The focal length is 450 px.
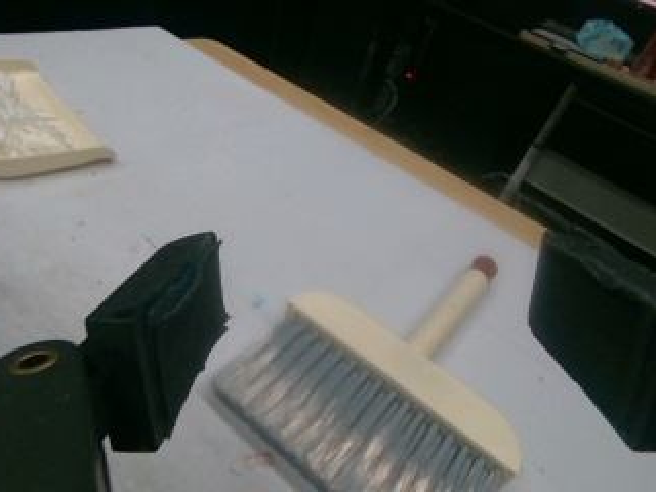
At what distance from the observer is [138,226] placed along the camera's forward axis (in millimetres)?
329

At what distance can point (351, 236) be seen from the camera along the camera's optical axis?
0.39 meters

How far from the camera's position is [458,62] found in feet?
5.88

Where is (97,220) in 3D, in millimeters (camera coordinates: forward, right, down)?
(323, -166, -19)

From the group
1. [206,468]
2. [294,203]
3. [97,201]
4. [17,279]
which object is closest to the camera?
[206,468]

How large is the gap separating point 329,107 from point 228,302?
417mm

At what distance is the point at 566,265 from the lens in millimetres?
86

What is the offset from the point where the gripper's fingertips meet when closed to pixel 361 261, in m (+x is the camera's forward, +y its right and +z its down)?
(0.252, 0.016, 0.004)

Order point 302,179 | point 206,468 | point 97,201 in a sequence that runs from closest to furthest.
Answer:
point 206,468 < point 97,201 < point 302,179

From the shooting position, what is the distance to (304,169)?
45.1 centimetres

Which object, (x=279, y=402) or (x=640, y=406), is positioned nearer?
(x=640, y=406)

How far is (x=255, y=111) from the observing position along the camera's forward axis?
522mm

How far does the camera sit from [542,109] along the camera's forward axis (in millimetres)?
1543

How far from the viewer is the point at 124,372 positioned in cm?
6.8

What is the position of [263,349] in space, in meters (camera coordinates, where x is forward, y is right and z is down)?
(0.256, -0.037, 0.059)

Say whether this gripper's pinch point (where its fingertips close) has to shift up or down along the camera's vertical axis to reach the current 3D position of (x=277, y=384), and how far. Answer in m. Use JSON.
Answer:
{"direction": "down", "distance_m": 0.067}

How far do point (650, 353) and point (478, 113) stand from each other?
1.86 metres

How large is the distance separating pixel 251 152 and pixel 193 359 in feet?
1.27

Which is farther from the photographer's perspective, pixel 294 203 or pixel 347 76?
pixel 347 76

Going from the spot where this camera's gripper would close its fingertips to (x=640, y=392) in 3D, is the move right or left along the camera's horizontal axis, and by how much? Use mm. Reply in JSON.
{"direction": "right", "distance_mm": 38}

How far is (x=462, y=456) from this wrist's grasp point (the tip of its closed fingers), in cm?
17.0

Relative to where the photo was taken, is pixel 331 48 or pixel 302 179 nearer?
pixel 302 179

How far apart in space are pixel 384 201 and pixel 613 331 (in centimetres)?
37.2

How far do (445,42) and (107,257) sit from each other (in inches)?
73.17

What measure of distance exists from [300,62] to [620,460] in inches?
59.33

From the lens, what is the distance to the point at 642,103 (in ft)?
3.05

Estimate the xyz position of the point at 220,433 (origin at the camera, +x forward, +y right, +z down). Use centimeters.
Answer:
(22.8, -5.5, 9.6)
